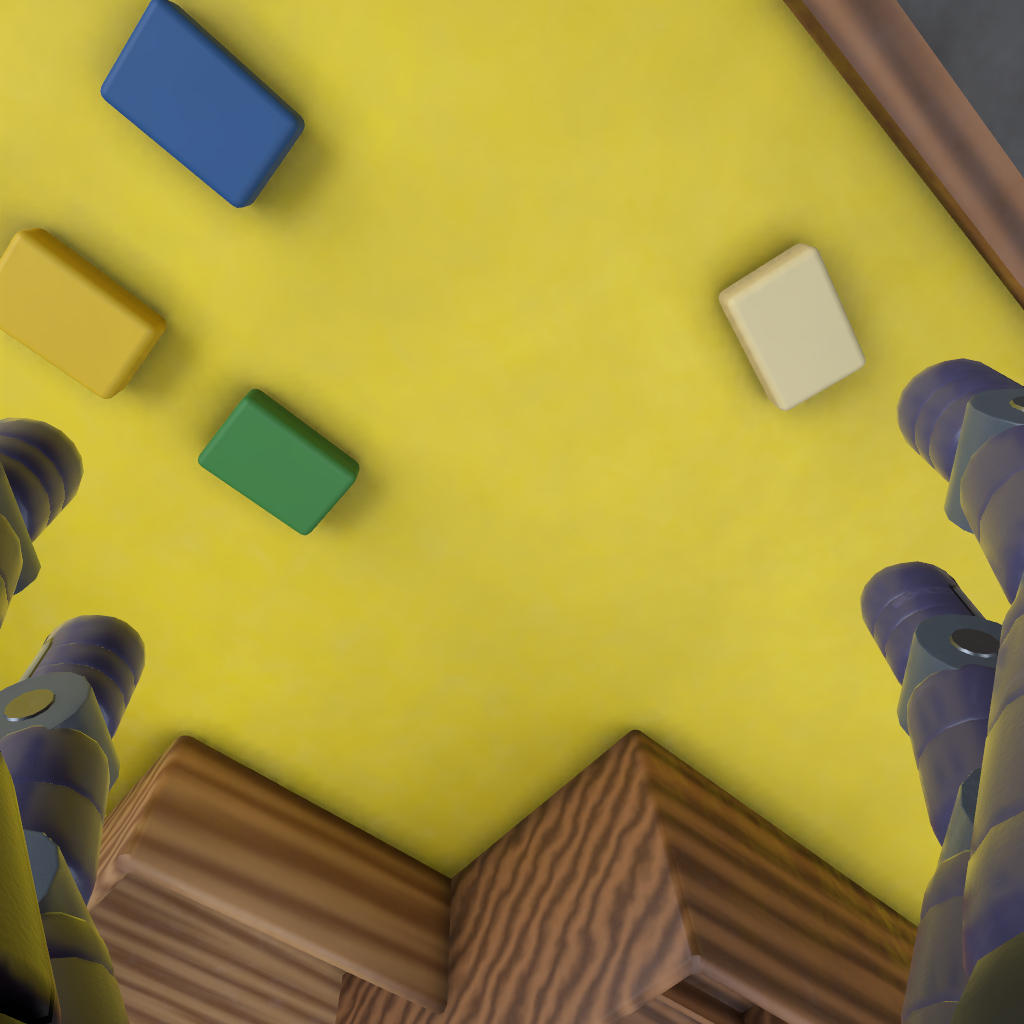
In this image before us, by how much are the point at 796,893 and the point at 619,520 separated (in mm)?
528

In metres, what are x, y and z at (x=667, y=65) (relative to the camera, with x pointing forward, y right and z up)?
(0.622, 0.129, 0.371)

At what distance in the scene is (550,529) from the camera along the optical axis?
0.81 meters

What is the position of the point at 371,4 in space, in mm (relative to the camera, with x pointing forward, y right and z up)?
(594, -112, 403)

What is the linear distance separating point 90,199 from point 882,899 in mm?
1336

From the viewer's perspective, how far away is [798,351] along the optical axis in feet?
2.28

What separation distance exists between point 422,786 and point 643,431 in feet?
1.80

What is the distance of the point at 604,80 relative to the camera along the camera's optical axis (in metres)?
0.62

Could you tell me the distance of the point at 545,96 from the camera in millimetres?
628

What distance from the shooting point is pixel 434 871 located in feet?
3.40

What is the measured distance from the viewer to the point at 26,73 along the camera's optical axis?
1.983 feet

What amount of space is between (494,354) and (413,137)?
19.9 cm

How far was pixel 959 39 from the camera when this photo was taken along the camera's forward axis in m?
1.49

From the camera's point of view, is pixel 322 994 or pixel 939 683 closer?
pixel 939 683

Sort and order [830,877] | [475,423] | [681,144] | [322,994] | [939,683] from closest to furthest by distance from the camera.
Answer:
[939,683] → [681,144] → [475,423] → [830,877] → [322,994]

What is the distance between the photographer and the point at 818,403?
76.1 centimetres

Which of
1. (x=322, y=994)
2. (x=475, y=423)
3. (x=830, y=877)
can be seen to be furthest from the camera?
(x=322, y=994)

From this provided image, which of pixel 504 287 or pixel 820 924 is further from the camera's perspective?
pixel 820 924

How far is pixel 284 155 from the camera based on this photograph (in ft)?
2.05

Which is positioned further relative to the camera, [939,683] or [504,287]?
[504,287]

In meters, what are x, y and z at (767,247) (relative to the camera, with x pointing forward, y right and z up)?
(0.690, 0.236, 0.244)

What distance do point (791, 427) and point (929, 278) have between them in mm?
183

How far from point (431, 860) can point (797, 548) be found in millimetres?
649
